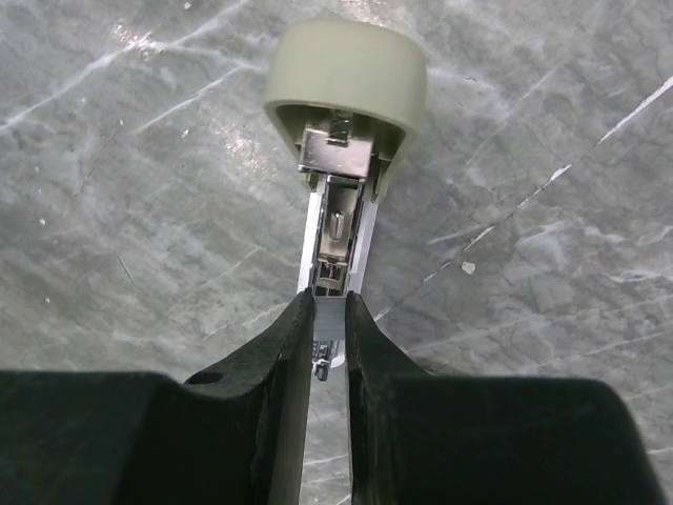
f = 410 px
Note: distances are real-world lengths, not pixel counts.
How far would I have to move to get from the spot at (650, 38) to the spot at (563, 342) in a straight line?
5.4 inches
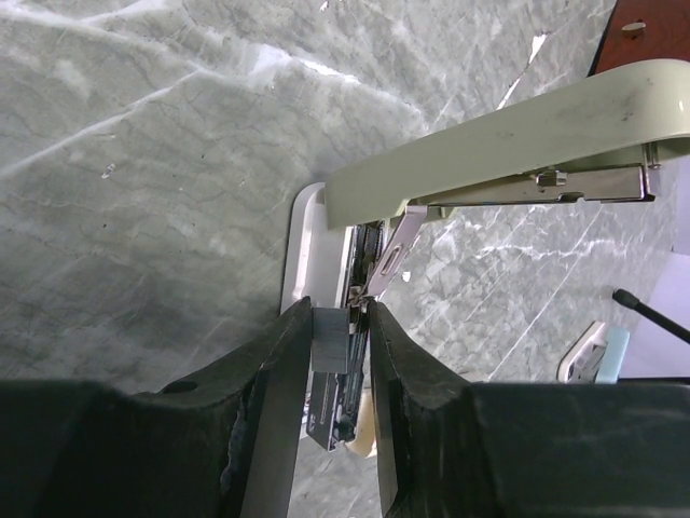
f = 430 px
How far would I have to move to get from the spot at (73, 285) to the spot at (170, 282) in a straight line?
1.0 inches
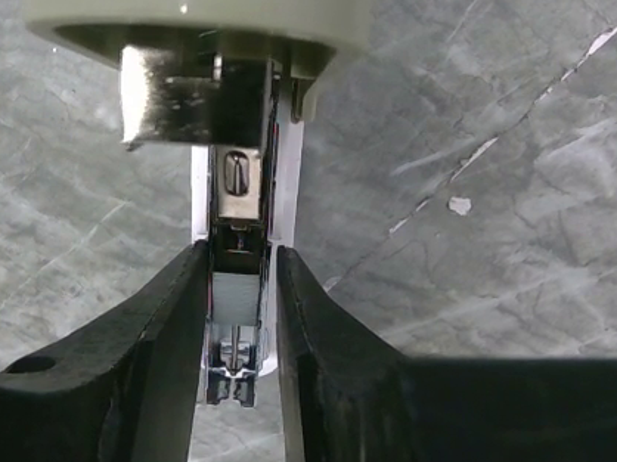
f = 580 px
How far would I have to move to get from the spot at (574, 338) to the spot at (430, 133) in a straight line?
3.5 inches
